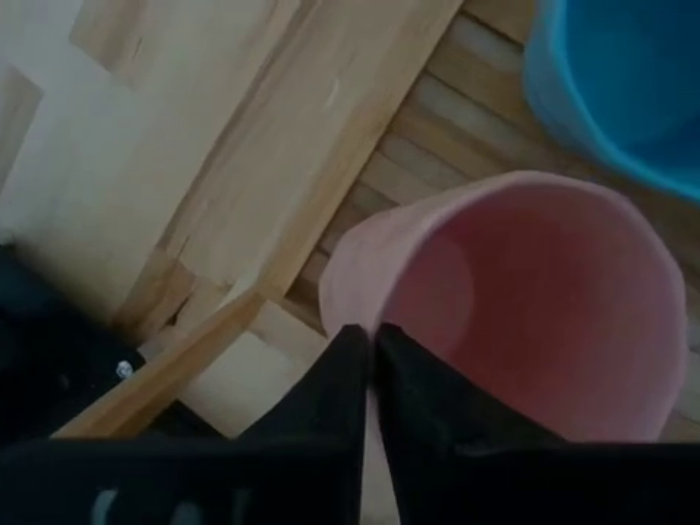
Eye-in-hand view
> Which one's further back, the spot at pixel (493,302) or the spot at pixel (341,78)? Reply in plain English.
Depth comparison of the spot at pixel (493,302) and the spot at pixel (341,78): the farther is the spot at pixel (341,78).
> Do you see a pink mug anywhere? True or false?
true
